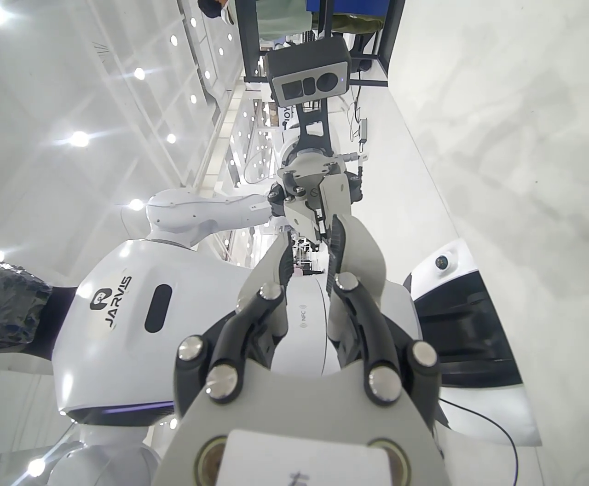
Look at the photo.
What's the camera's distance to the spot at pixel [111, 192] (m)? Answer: 3.35 m
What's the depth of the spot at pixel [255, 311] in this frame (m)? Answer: 0.08 m
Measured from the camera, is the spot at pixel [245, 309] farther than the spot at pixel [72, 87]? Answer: no
